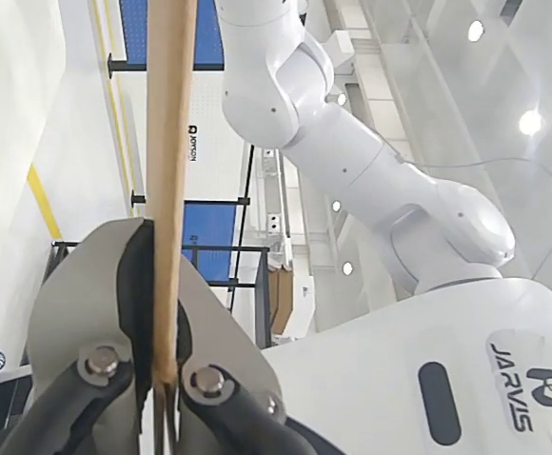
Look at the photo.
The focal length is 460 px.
**Question:** How much farther into the scene does the surface at 441,79 lie than the surface at 433,366? Roughly is fine. Reply in plain English.
**Answer:** I'd say 5.2 m.

**Question:** From the camera, how far is the surface at 114,268? Roughly is fine. Reply in plain English.
**Answer:** That's 0.1 m.

**Question:** How far away from the viewer does the surface at 112,175 sit? Roughly is fine. Reply in plain English.
**Answer:** Roughly 3.5 m from the viewpoint.

**Question:** So how far away from us is the surface at 46,175 in this picture? Roughly is fine. Reply in plain English.
**Answer:** Roughly 2.0 m.

**Question:** Is the surface at 411,29 less than 10 m out from the lens?
**Answer:** yes

**Question:** Please verify whether the lens is less than 0.1 m from the surface at 100,403.
**Answer:** yes

